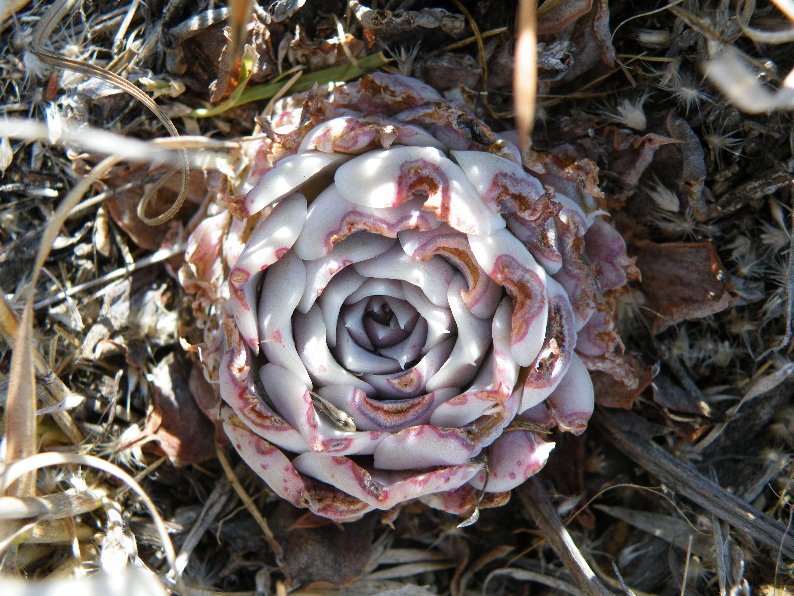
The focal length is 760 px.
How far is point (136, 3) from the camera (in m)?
0.148
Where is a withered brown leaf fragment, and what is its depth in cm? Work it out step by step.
Pixel: (178, 415)
Edges: (162, 359), (192, 462)
Apparent span = sqrt((192 - 162)**2 + (462 - 359)**2) = 107 px
Real span ~ 2.2 cm
Distance from the camera = focal length * real span / apparent span = 760 * 2.2 / 107 = 15.6 cm
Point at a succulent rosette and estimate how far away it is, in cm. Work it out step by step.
Pixel: (408, 309)
Edges: (379, 506), (433, 90)
Apparent span = sqrt((433 - 379)**2 + (506 - 90)**2) = 419 px
Real span ~ 7.2 cm
Distance from the camera = focal length * real span / apparent span = 760 * 7.2 / 419 = 13.1 cm
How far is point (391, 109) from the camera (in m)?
0.135
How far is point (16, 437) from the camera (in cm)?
12.3
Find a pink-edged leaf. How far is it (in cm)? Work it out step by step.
Pixel: (381, 480)
Edges: (295, 467), (465, 481)
Apparent span = sqrt((465 - 295)**2 + (481 - 467)**2) = 171 px
Real span ~ 2.9 cm
Distance from the camera = focal length * real span / apparent span = 760 * 2.9 / 171 = 12.9 cm
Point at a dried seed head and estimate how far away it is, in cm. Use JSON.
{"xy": [629, 114], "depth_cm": 14.5}
